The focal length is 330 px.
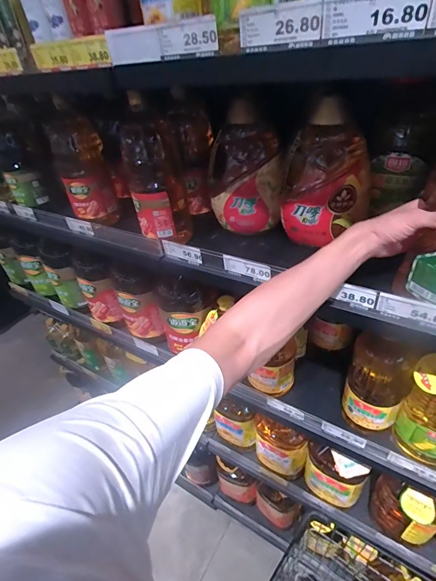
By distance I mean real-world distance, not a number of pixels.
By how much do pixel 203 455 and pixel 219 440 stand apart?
17.0cm

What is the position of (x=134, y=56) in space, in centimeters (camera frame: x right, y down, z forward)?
(-12.6, -35.4, 49.3)

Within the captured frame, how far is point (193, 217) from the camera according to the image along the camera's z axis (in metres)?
0.698

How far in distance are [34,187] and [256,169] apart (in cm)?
55.1

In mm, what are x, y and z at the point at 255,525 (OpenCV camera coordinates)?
(142, 896, 1248)

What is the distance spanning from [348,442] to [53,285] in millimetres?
929

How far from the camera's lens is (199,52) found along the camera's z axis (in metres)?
0.386

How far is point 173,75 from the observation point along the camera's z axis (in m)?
0.595

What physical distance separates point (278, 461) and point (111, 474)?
0.825 metres

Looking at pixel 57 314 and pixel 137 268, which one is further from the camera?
pixel 57 314

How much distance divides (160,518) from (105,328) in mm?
923

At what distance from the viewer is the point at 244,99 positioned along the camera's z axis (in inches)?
21.74

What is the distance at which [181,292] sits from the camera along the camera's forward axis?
0.776 m

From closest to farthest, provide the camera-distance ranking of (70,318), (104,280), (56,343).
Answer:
(104,280), (70,318), (56,343)

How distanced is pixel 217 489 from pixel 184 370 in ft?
3.943

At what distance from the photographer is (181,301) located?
0.758 metres

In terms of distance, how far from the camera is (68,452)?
0.210 m

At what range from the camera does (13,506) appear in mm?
177

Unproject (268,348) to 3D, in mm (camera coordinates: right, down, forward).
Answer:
(61, 70, 389)

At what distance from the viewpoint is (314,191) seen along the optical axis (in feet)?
1.812

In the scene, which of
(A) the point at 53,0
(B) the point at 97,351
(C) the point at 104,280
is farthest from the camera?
(B) the point at 97,351

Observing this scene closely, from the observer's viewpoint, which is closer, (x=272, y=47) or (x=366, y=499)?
(x=272, y=47)

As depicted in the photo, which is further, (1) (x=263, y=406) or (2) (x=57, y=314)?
(2) (x=57, y=314)
